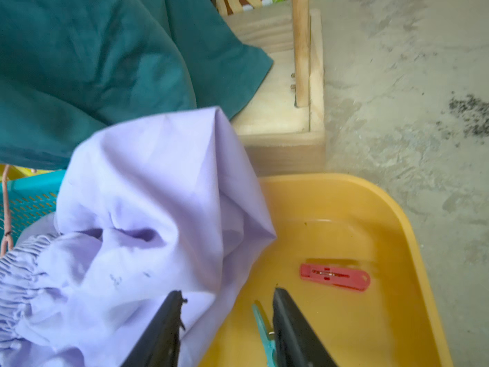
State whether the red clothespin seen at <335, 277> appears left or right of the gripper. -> Confirmed: right.
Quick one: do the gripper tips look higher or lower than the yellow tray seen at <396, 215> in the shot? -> In the shot, the gripper tips appear lower than the yellow tray seen at <396, 215>.
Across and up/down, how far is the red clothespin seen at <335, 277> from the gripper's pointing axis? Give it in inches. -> It's 3.8 inches right and 3.3 inches down in the gripper's frame.
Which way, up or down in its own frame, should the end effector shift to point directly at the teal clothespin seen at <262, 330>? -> You'd move down.
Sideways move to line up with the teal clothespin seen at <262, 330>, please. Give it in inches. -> I'd say 1.3 inches right.
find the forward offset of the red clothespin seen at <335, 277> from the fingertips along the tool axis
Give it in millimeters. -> Approximately 84 millimeters.
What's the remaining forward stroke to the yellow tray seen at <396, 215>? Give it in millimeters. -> Approximately 77 millimeters.
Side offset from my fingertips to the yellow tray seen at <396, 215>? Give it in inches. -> 4.9 inches right, roughly.
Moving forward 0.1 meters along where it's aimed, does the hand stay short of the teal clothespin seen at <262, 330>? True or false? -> false
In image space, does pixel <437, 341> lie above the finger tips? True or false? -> False.
